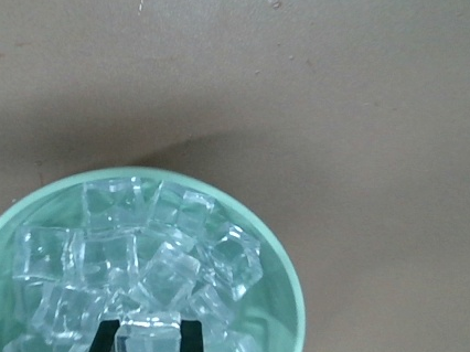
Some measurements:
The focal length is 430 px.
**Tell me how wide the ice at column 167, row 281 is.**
Approximately 2.0 centimeters.

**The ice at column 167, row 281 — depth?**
Maybe 17.5 centimeters.

